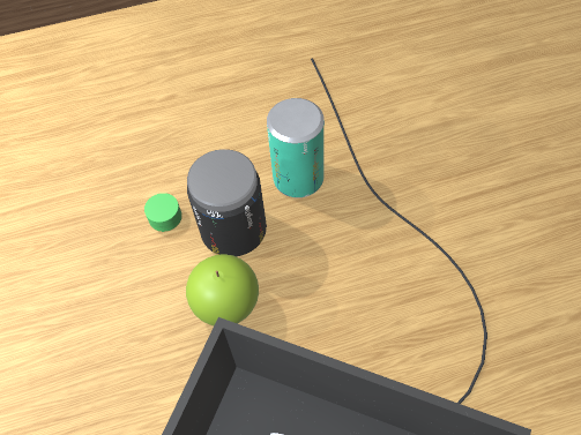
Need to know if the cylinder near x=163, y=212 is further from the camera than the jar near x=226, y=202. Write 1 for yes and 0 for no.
1
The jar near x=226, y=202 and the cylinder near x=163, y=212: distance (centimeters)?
13.9 cm
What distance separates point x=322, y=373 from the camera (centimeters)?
62.9 cm
